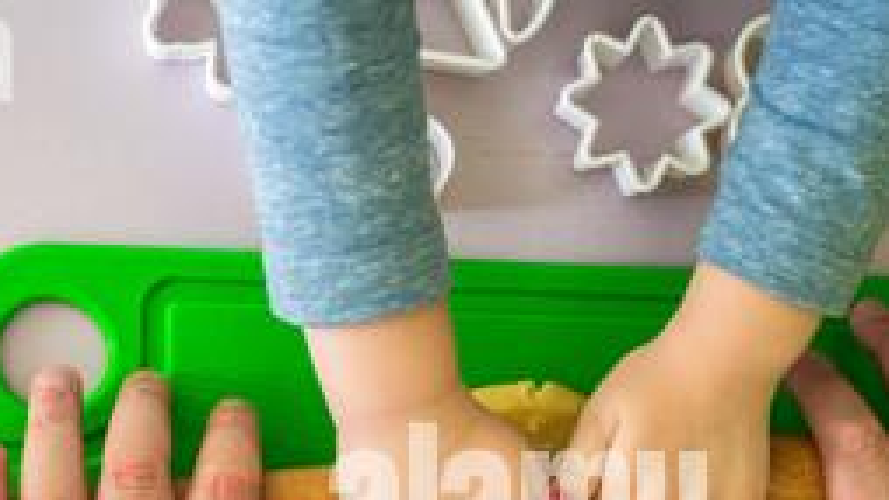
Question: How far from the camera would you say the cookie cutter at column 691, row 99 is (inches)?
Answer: 34.9

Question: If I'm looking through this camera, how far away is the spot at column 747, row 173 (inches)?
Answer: 31.5

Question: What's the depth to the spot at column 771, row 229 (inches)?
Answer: 31.4

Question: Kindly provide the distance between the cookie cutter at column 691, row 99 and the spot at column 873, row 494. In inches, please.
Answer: 6.4

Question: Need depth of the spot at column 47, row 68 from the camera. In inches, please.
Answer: 34.3

